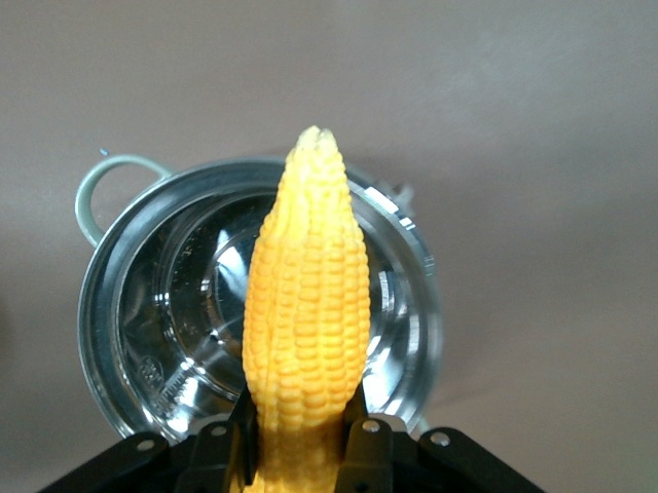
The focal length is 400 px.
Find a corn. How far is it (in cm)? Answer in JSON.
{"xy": [306, 308], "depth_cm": 13.7}
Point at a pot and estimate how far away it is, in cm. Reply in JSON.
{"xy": [166, 282], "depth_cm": 32.1}
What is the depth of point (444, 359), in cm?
39.2
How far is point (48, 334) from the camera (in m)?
0.393
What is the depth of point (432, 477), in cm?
10.3
